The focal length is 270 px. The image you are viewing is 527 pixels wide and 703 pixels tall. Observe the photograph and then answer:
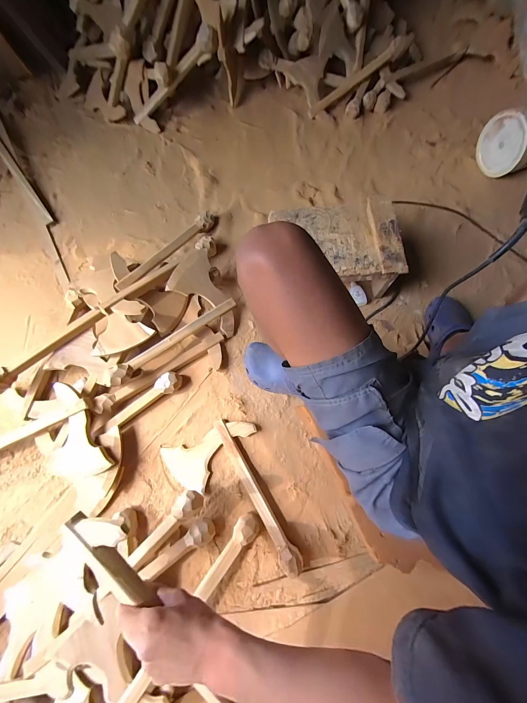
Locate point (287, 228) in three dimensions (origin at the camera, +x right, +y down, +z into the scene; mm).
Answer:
(28, -143, 310)

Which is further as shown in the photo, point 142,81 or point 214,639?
point 142,81

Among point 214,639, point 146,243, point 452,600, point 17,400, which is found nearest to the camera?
point 214,639

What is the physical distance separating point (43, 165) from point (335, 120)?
1.05m

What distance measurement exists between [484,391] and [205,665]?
1.467ft

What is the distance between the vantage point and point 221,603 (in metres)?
0.60

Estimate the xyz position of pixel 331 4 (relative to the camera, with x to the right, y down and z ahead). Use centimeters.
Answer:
(22.2, -114.1, 87.7)

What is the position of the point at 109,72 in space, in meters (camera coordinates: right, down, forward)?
(-0.523, -0.946, 0.905)

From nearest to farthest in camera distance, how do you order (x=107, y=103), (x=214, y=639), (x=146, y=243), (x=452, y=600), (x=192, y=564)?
(x=214, y=639) → (x=452, y=600) → (x=192, y=564) → (x=146, y=243) → (x=107, y=103)

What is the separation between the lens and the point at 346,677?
0.858 ft

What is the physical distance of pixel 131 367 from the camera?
2.147ft

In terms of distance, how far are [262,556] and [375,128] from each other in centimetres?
140.6

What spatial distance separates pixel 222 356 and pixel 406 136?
105.3 cm

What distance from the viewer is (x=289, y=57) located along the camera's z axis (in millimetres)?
940

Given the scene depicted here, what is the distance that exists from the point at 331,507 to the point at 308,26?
1.48 metres

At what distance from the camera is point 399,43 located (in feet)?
3.10

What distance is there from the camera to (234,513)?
0.66 m

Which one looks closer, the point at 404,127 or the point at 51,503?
the point at 51,503

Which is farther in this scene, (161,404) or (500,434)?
(161,404)

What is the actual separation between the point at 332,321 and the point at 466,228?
854 mm

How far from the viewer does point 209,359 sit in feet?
2.44

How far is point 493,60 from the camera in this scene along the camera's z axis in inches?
40.76

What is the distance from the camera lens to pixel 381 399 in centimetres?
33.7
